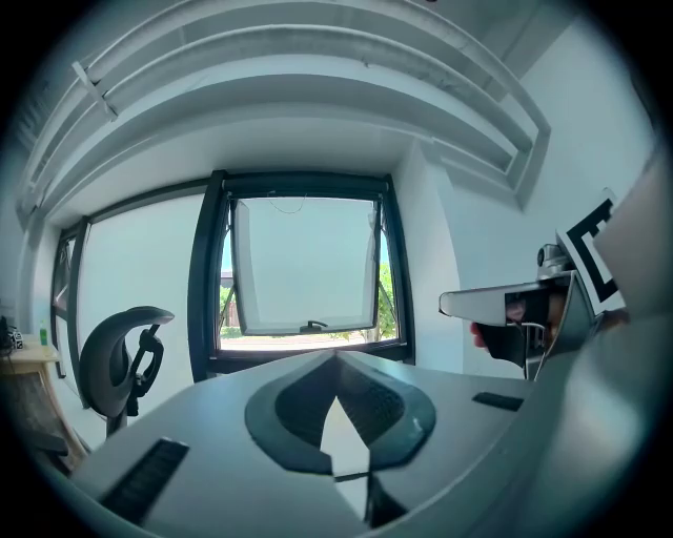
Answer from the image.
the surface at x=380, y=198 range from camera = 79cm
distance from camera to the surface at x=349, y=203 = 87cm
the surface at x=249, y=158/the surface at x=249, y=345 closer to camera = The surface at x=249, y=158
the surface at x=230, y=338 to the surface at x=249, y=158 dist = 94cm
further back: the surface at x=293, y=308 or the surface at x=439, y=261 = The surface at x=293, y=308
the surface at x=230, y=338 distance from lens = 73cm
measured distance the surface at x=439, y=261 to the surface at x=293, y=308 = 76cm
